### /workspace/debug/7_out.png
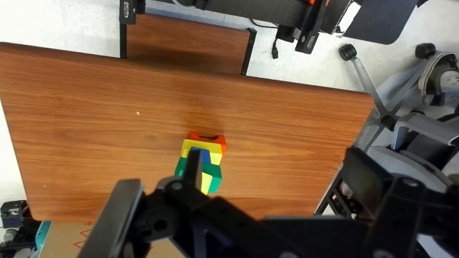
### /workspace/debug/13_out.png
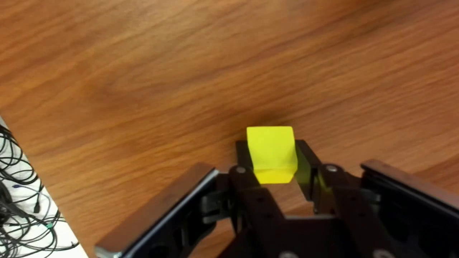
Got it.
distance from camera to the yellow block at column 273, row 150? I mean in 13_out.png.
15.7 cm
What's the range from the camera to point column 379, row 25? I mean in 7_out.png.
42.5 cm
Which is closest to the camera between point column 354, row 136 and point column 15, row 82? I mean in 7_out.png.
point column 15, row 82
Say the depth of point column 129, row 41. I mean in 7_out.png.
92.9 cm
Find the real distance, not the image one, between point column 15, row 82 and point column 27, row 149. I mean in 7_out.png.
11.6 cm
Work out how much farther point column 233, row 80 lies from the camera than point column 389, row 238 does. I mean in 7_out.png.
32.5 cm
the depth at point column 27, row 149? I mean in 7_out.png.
41.7 cm
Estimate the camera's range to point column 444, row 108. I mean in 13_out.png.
17.2 cm
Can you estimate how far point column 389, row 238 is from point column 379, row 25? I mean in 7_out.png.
44.7 cm
